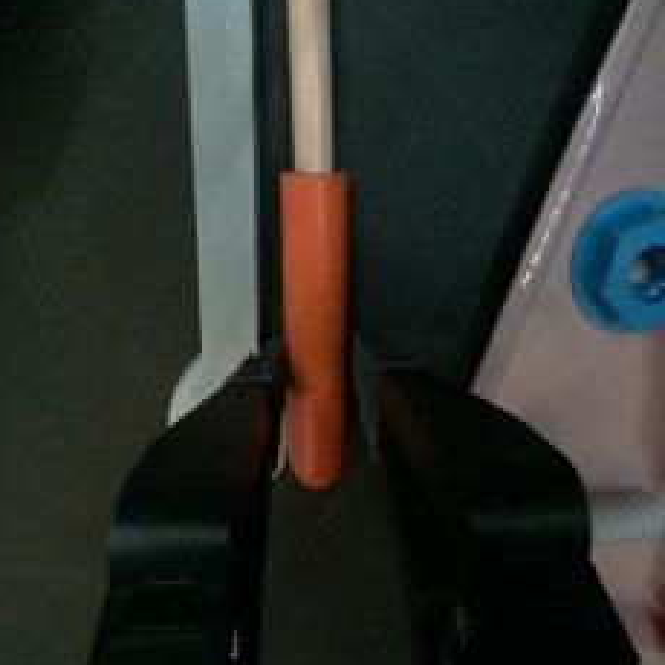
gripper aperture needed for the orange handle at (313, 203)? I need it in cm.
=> 1.9
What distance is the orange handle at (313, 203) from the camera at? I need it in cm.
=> 13.3
